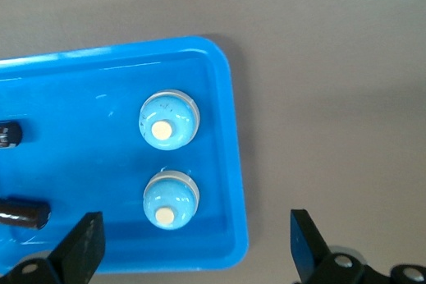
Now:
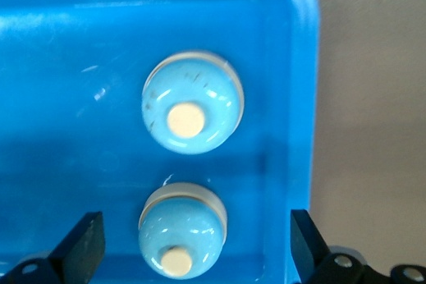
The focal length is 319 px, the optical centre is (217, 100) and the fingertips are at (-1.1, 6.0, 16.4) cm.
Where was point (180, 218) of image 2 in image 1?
[167, 190]
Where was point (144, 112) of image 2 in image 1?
[140, 127]
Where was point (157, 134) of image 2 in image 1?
[147, 139]
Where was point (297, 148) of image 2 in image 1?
[229, 143]
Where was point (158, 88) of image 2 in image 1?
[146, 113]
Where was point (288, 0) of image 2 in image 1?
[211, 62]
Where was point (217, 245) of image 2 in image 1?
[192, 207]
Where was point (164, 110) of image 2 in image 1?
[150, 125]
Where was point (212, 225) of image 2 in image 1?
[187, 195]
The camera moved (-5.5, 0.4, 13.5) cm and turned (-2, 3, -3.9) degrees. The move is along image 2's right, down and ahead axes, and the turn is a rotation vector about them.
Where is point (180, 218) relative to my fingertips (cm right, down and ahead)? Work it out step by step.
Same point in image 1: (167, 190)
Lens distortion: small
With the camera's turn undone = (167, 190) rotated by (2, -3, 3.9) degrees = (145, 175)
Disparity in y = 175 - 218 = -43 px
Pixels from centre = 175 - 100 = 75 px
Depth = (focal length * move down - pixels from centre * move ahead) / disparity = (319 * 0.4 - 75 * 13.5) / (-43) = (127.6 - 1012.5) / (-43) = -884.9 / (-43) = 20.6 cm
Right of the camera = (x - centre x) * depth / focal length = (180 - 217) * 20.6 / 319 = -2.4 cm
Down from the camera = (y - centre y) * depth / focal length = (218 - 100) * 20.6 / 319 = 7.6 cm
Offset = (right, down, depth) - fingertips = (-2.4, 7.6, 20.6) - (-1.1, 6.0, 16.4) = (-1.3, 1.6, 4.2) cm
Between the fingers? no
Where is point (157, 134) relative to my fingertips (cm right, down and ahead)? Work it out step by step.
Same point in image 1: (147, 139)
Lens distortion: small
With the camera's turn undone = (147, 139) rotated by (2, -3, 3.9) degrees = (127, 123)
Disparity in x = 127 - 157 = -30 px
Pixels from centre = 127 - 217 = -90 px
Depth = (focal length * move right - pixels from centre * move ahead) / disparity = (319 * (-5.5) - (-90) * 13.5) / (-30) = (-1754.5 - (-1215)) / (-30) = -539.5 / (-30) = 18.0 cm
Right of the camera = (x - centre x) * depth / focal length = (157 - 217) * 18.0 / 319 = -3.4 cm
Down from the camera = (y - centre y) * depth / focal length = (134 - 100) * 18.0 / 319 = 1.9 cm
Offset = (right, down, depth) - fingertips = (-3.4, 1.9, 18.0) - (-1.1, 6.0, 16.4) = (-2.3, -4.1, 1.6) cm
Between the fingers? no
